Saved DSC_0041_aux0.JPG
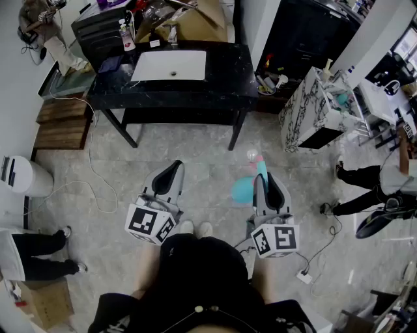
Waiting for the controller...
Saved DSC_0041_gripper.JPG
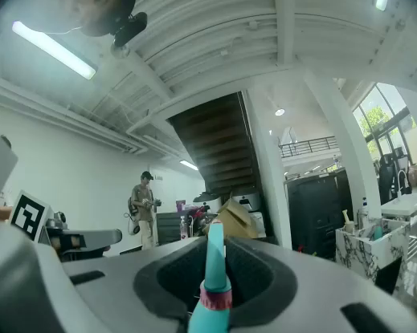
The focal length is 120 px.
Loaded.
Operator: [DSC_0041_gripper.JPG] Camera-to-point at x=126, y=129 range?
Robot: 2.20 m
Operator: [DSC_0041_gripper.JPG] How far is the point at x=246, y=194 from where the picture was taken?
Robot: 1.90 m
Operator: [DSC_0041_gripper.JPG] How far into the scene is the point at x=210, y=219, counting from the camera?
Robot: 1.31 m
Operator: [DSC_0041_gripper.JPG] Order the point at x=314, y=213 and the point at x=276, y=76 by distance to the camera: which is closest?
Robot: The point at x=314, y=213
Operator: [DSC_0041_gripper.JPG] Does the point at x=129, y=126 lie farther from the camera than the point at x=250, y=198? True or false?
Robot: True
